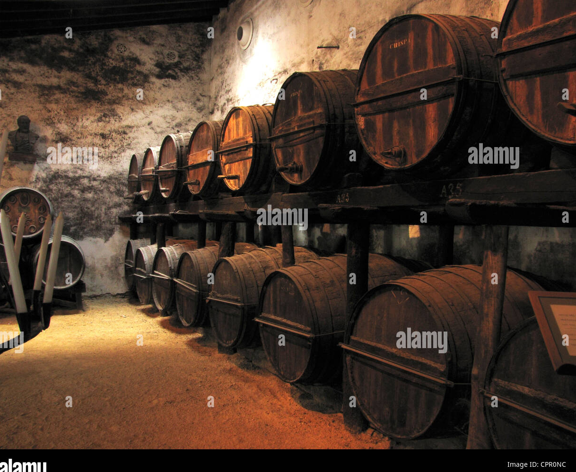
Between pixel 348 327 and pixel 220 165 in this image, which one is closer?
pixel 348 327

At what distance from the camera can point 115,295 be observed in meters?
8.83

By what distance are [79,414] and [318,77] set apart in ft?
9.93

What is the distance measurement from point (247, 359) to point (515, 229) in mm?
2832

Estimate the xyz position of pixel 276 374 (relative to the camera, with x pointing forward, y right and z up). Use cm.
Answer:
(356, -9, -111)

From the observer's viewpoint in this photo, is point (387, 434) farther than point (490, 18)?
No

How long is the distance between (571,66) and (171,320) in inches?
232

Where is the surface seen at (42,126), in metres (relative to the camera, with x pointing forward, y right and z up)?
(8.11, -4.47, 2.00)

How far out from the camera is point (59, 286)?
7.33 meters

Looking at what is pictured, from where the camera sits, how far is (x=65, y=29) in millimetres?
8210

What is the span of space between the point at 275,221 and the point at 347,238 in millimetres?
935

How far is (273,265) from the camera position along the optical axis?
4.18 meters

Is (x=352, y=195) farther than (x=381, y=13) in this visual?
No

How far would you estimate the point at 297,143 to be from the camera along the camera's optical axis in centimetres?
333

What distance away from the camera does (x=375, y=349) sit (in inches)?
103

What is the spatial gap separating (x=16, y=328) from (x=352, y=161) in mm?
5654

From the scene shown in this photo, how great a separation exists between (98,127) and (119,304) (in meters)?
3.38

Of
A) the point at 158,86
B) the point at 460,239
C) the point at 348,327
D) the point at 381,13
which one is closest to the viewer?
the point at 348,327

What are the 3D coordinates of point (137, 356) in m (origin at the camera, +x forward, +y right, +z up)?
(4.85, -1.64, -1.31)

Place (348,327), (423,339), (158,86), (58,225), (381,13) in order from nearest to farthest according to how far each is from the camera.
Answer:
1. (58,225)
2. (423,339)
3. (348,327)
4. (381,13)
5. (158,86)

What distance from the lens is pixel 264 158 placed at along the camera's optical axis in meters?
4.04

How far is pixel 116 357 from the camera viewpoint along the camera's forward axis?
4809 mm

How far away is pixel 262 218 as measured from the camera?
13.2ft
